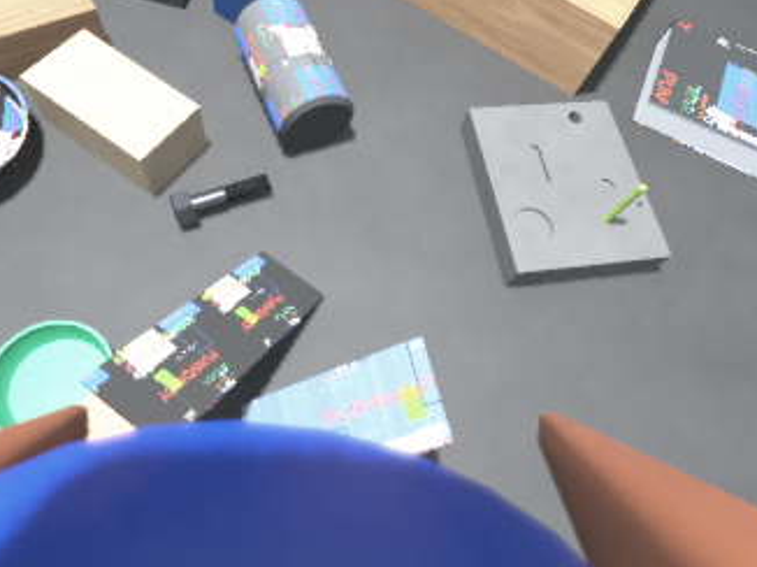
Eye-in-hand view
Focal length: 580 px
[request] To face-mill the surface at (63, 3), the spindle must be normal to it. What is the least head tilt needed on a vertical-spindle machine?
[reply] about 1°
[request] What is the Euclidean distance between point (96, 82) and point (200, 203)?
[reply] about 0.12 m
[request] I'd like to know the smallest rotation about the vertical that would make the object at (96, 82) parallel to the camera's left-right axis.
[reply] about 33°
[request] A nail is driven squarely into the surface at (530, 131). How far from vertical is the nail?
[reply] about 0°
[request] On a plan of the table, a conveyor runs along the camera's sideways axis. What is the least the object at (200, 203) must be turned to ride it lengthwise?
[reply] about 25°
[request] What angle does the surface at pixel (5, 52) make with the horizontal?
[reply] about 90°
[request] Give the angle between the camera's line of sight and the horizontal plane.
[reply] about 67°
